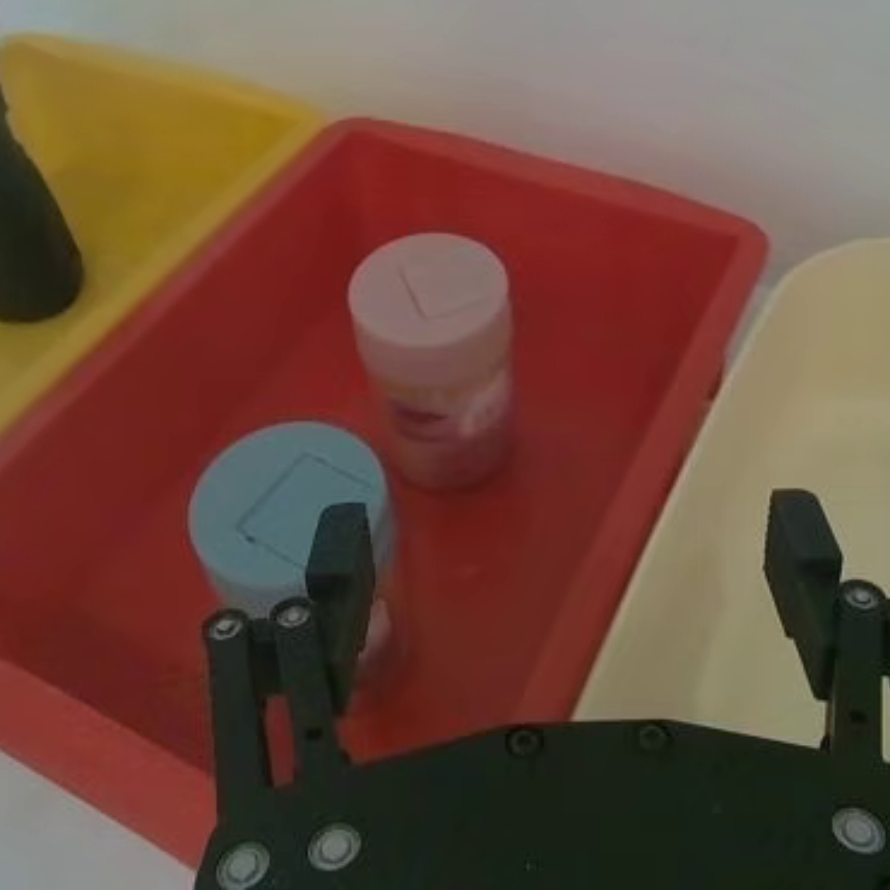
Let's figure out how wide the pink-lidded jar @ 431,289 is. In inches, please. I'd say 1.9 in.
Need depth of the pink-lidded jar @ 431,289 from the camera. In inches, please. 12.0 in.
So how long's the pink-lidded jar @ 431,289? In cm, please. around 9.2 cm
